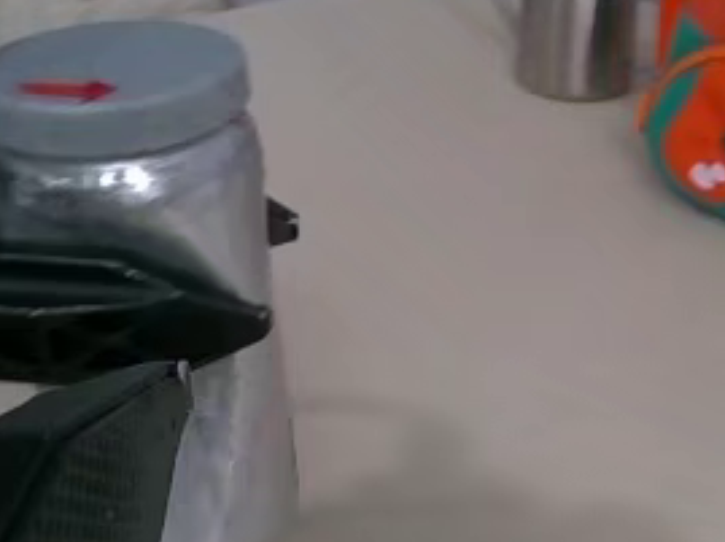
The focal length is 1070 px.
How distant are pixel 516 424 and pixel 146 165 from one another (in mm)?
232

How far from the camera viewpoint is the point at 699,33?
0.526 meters

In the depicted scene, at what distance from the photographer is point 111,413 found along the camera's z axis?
0.287ft

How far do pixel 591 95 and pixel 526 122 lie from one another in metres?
0.056

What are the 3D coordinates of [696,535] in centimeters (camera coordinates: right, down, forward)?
(11.3, 8.9, 34.9)

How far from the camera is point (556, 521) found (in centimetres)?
35.6

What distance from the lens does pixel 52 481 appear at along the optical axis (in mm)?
75

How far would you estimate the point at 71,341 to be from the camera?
8.01 inches

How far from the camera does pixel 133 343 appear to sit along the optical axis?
0.672 ft

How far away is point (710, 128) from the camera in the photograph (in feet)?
1.680

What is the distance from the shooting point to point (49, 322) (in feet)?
0.652

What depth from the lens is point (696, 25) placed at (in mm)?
528

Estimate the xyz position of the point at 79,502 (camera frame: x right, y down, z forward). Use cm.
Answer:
(-2.0, 1.7, 7.9)

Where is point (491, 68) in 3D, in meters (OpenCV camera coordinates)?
(0.086, -0.134, 0.709)
